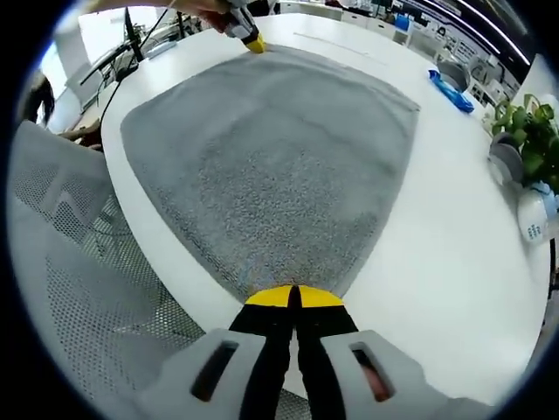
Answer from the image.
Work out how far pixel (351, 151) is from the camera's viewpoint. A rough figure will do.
171 mm
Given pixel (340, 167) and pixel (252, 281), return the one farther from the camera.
pixel (340, 167)
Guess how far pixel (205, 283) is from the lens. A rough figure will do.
117 mm
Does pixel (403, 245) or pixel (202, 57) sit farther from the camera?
pixel (202, 57)
